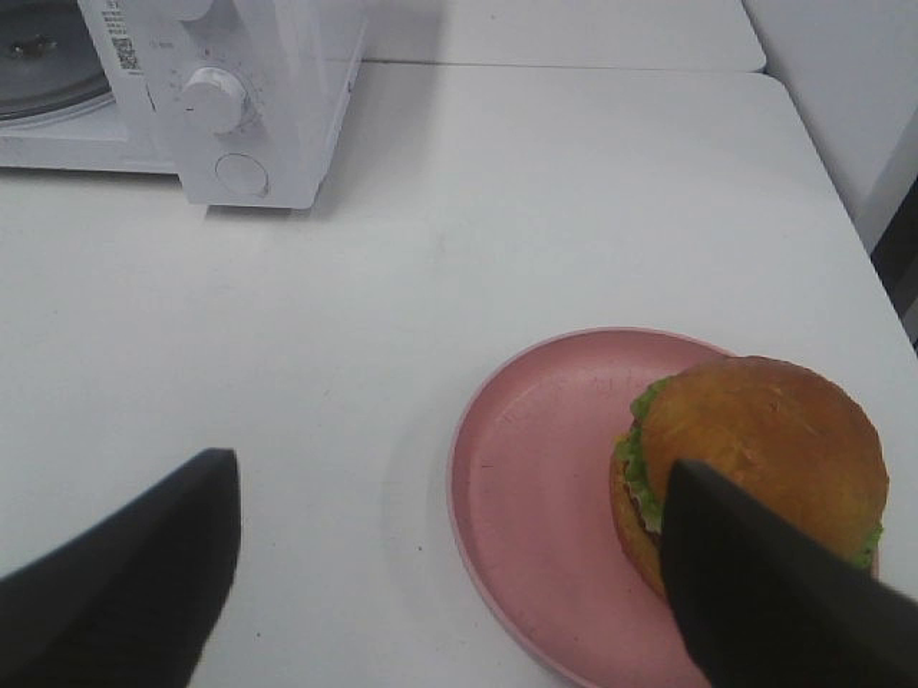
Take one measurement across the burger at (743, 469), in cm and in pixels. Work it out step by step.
True span ≈ 11.7 cm
Opposite edges: (610, 485), (882, 454)
Span in pixels = √((882 − 610)² + (485 − 454)²) = 274 px
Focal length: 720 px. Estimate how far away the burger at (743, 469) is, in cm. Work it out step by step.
Distance from the camera = focal length × true span / span in pixels = 720 × 11.7 / 274 = 30.7 cm
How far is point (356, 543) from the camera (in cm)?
36.7
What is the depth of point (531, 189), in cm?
56.5
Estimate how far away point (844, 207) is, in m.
0.575
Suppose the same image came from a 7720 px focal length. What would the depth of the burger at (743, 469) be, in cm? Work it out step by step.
Distance from the camera = focal length × true span / span in pixels = 7720 × 11.7 / 274 = 329.6 cm
